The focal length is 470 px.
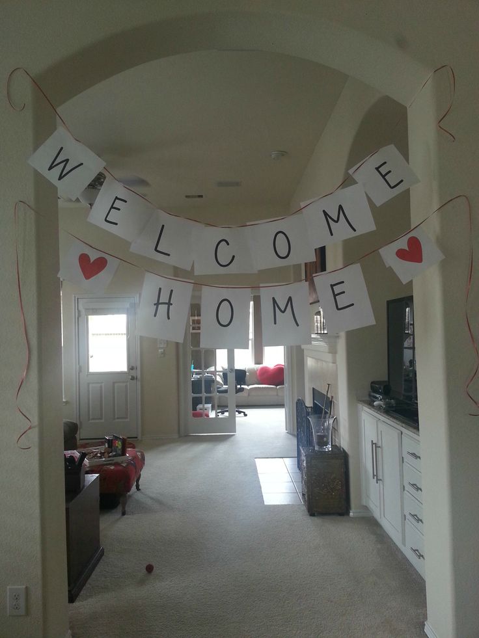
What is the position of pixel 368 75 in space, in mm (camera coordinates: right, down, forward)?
(551, -1043, 2023)

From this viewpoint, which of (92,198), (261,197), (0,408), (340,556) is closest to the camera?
(0,408)

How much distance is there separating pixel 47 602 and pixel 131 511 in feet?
6.19

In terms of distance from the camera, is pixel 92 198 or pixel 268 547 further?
pixel 92 198

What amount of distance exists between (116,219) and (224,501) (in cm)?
267

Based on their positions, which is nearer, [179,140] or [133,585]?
[133,585]

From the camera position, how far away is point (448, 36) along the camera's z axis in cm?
182

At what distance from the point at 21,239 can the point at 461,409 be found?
1782 millimetres

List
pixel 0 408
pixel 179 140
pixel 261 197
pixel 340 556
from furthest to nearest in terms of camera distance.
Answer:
pixel 261 197, pixel 179 140, pixel 340 556, pixel 0 408

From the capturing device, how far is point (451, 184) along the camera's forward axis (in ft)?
5.96

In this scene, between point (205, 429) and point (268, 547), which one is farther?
point (205, 429)

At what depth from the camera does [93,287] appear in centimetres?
180

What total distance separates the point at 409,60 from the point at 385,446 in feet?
6.79

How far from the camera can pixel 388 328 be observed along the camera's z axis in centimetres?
322

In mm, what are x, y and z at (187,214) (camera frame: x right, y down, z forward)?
(-682, -1374, 6227)

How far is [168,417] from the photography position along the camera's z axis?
616cm

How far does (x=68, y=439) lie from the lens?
162 inches

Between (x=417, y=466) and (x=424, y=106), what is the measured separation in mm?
1688

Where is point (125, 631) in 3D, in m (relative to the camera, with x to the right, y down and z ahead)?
(-0.52, 1.42, 2.15)

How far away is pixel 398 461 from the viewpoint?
2662mm

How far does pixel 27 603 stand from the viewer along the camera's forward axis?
1.77 metres

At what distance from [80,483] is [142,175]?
337 cm

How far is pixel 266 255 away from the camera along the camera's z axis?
203 cm
